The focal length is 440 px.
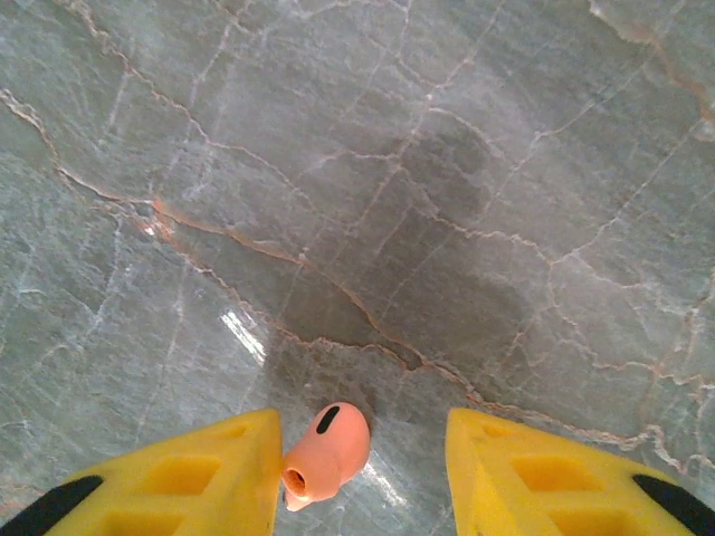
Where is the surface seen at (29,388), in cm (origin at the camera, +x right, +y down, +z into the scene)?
(-8.9, 3.3, 11.6)

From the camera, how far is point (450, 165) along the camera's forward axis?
0.094m

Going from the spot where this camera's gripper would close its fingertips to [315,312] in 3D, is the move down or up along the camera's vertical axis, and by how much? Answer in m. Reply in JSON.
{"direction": "up", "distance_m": 0.024}

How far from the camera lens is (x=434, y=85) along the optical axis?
0.299ft

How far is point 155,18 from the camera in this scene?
95 millimetres

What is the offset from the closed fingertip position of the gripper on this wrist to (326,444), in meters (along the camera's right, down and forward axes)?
(-0.008, 0.005, 0.004)

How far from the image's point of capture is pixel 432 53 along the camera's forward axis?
0.090 m

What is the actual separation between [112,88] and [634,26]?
112 millimetres

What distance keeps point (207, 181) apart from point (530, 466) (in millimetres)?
87

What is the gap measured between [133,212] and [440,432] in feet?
0.297

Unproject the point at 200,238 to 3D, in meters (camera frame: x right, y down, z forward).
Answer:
(-0.038, -0.006, 0.103)

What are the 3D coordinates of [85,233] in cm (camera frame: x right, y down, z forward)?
(-6.8, -0.7, 10.6)

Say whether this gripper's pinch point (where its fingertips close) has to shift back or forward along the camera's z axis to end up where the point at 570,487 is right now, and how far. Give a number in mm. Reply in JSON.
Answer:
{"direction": "back", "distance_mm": 23}

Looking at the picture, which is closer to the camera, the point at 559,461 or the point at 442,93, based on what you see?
the point at 559,461

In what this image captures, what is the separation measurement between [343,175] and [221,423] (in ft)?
0.185

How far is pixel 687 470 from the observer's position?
3.91 inches

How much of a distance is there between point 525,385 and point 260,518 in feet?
0.206

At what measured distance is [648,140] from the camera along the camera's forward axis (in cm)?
8.8

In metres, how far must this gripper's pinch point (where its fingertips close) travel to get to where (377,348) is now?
0.018

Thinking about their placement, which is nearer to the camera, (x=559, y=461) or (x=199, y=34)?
(x=559, y=461)

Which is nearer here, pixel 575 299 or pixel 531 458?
pixel 531 458

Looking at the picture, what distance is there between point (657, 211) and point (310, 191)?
2.91 inches

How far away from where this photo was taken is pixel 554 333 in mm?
97

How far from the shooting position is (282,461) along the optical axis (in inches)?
3.64

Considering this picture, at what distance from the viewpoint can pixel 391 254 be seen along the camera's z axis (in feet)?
0.323
